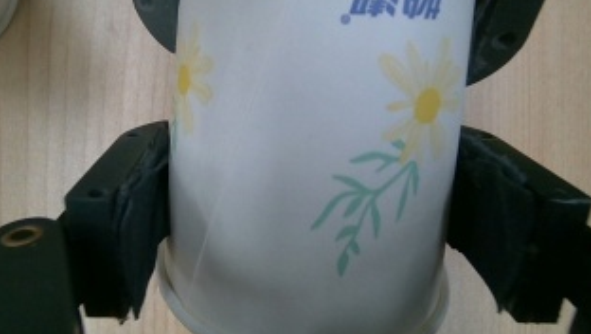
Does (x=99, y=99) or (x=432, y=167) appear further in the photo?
(x=99, y=99)

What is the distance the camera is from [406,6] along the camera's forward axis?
60mm

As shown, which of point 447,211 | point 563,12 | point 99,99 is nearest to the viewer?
point 447,211

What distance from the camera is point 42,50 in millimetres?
146

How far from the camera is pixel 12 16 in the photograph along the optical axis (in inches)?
5.62

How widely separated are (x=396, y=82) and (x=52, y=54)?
0.458 feet

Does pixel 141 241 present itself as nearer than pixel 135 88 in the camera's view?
Yes

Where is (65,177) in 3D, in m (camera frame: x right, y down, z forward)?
(-0.086, 0.004, 0.147)

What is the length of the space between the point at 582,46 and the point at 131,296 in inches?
8.11

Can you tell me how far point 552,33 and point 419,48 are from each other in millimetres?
156

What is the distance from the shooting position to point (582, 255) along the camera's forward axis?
0.222 feet

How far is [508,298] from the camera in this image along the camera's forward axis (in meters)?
0.076

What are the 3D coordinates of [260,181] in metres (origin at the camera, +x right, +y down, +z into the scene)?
(-0.005, 0.002, 0.063)

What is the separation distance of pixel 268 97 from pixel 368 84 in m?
0.015

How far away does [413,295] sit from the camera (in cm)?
7.5

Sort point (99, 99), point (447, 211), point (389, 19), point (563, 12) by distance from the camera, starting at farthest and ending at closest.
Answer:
point (563, 12), point (99, 99), point (447, 211), point (389, 19)

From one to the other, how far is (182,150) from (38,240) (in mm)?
26

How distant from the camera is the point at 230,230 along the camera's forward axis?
0.216 feet

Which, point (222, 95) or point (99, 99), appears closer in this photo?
point (222, 95)

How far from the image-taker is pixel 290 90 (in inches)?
2.37

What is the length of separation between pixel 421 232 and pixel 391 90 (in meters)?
0.026

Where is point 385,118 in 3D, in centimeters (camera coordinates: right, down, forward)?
(1.4, -0.7, 6.4)

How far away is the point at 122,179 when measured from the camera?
0.067 metres
